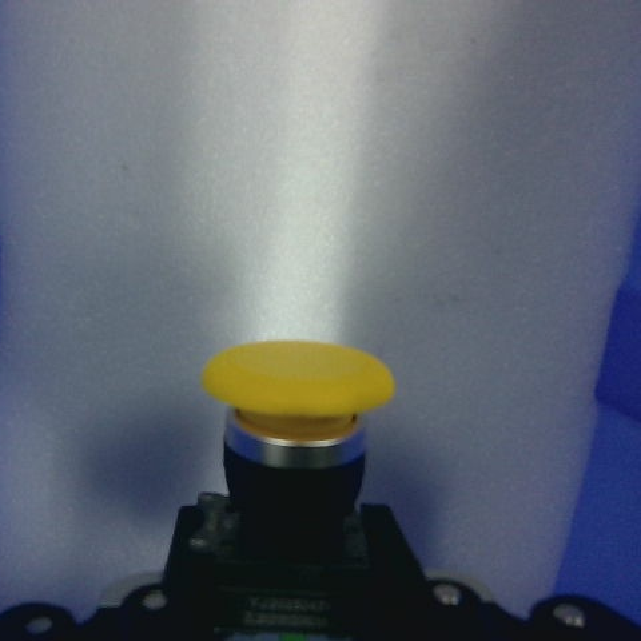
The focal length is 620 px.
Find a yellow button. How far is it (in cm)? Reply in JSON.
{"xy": [269, 377], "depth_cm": 13.8}
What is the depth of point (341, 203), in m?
0.17
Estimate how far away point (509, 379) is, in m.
0.18
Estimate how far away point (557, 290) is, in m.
0.17
